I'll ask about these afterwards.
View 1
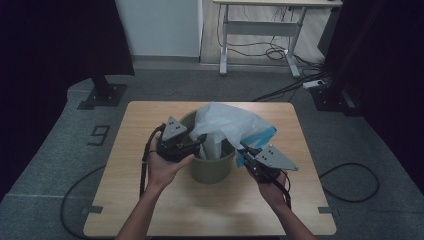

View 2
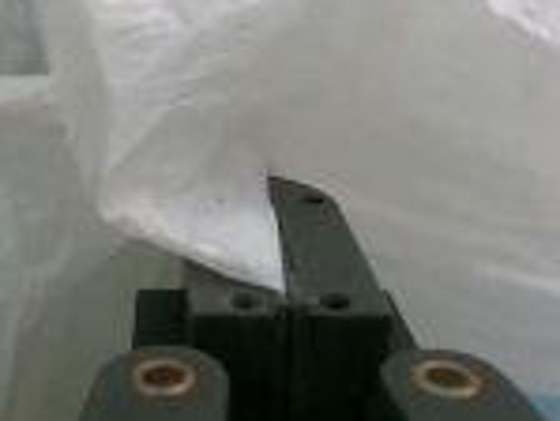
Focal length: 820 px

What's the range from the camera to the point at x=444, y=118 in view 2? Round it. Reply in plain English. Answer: The camera is separated from the point at x=444, y=118 in view 2 by 14cm.
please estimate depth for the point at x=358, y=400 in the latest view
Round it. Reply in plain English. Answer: Measured from the camera, the point at x=358, y=400 in the latest view is 8cm away.
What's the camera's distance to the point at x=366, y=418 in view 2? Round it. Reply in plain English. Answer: Measured from the camera, the point at x=366, y=418 in view 2 is 8cm away.
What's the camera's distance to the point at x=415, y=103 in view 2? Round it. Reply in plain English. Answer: Measured from the camera, the point at x=415, y=103 in view 2 is 14cm away.
